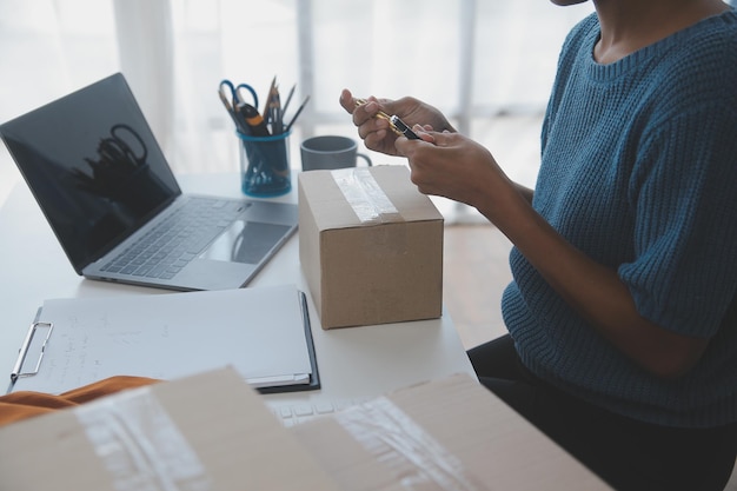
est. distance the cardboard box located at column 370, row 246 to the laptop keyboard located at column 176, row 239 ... 1 foot.
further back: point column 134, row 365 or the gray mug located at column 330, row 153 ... The gray mug located at column 330, row 153.
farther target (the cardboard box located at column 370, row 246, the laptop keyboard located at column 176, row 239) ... The laptop keyboard.
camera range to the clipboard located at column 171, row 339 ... 4 feet.
